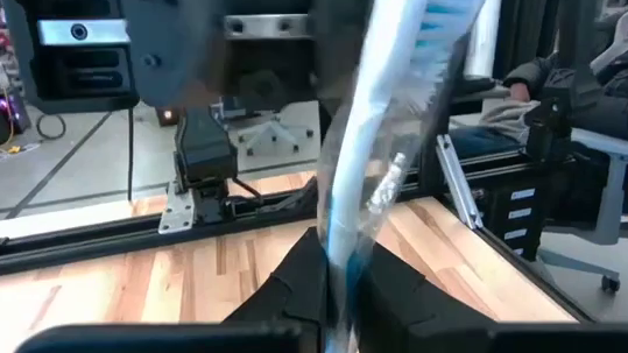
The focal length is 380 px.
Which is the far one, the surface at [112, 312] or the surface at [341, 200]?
the surface at [112, 312]
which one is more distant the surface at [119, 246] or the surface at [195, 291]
the surface at [119, 246]
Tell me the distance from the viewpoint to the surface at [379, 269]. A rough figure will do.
79 mm
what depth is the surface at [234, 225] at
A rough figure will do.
644 mm
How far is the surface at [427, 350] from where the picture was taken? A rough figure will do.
52 mm
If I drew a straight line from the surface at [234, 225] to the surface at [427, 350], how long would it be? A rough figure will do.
614 mm
